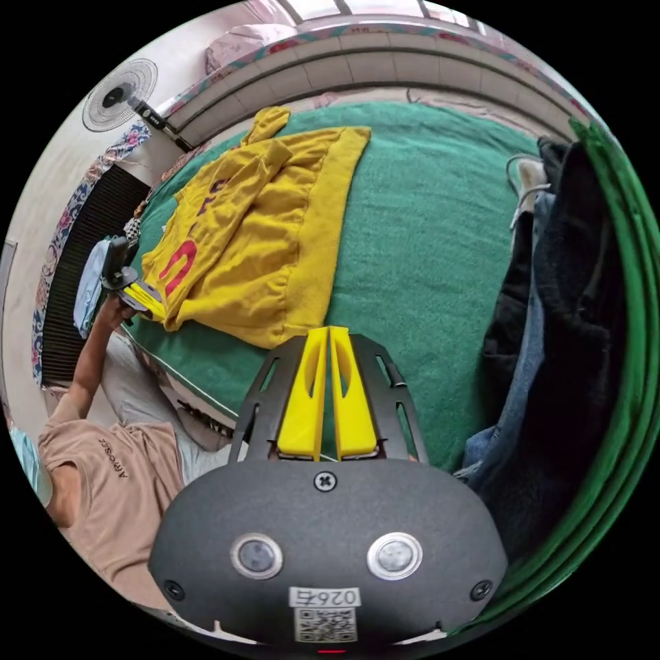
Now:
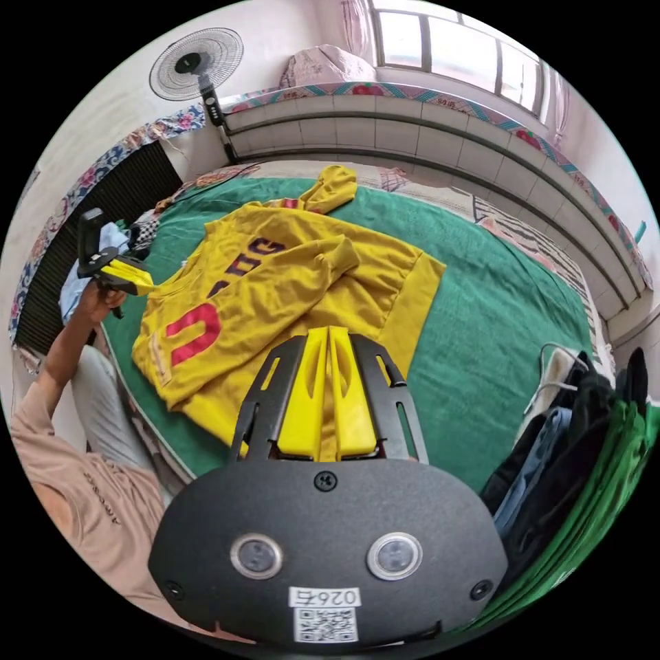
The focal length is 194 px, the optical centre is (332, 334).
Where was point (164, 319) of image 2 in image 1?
[157, 272]
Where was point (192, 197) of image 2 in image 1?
[161, 190]
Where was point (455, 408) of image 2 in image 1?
[413, 224]
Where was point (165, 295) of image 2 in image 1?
[155, 256]
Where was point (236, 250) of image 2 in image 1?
[201, 199]
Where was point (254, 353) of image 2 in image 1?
[222, 250]
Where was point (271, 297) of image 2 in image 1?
[229, 207]
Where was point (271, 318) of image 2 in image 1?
[229, 219]
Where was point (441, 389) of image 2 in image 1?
[388, 209]
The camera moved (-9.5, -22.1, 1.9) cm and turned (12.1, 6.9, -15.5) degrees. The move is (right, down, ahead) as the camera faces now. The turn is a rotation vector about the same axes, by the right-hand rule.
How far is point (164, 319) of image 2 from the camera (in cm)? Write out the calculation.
Same point in image 1: (157, 272)
Lens distortion: too large to triangulate
Depth ≈ 43.6 cm
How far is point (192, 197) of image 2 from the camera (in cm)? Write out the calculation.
Same point in image 1: (161, 190)
Lens distortion: too large to triangulate
Depth ≈ 79.5 cm
